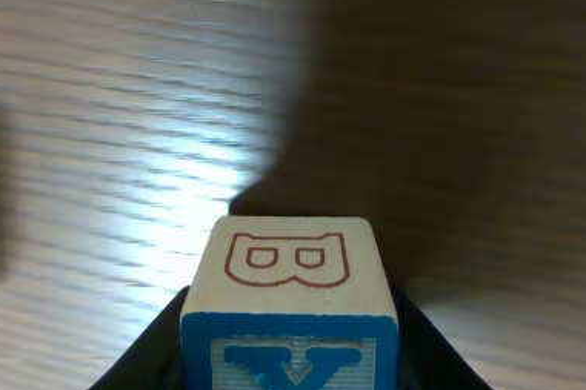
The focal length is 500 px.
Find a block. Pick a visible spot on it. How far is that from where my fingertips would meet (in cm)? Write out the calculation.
Where the fingertips would meet: pixel (280, 326), depth ≈ 9.5 cm
Block: pixel (288, 317), depth ≈ 7.2 cm
Ahead = object depth - fingertip depth = 7.2 - 9.5 = -2.3 cm
Right of the fingertips ≈ 0.1 cm
Down from the fingertips ≈ -1.0 cm
Distance = sqrt(ahead^2 + right^2 + down^2) = sqrt((-2.3)^2 + 0.1^2 + (-1.0)^2) = 2.5 cm
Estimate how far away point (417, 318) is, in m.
0.08
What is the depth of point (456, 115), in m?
0.09
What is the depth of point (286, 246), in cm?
8.8
